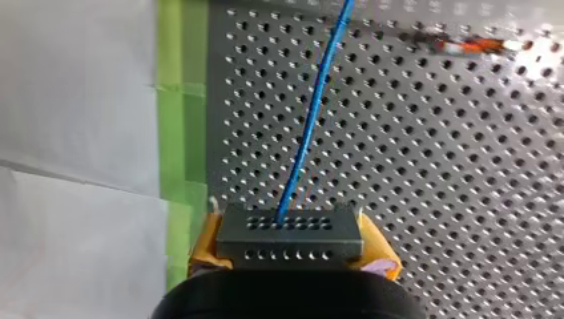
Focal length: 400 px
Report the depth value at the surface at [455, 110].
35.3 cm.

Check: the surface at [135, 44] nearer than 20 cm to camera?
No.

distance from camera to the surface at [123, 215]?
45.2 cm.

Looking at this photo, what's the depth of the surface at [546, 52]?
32.6 cm.

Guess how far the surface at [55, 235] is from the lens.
48.5 cm.

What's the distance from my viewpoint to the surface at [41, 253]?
50.1 cm.

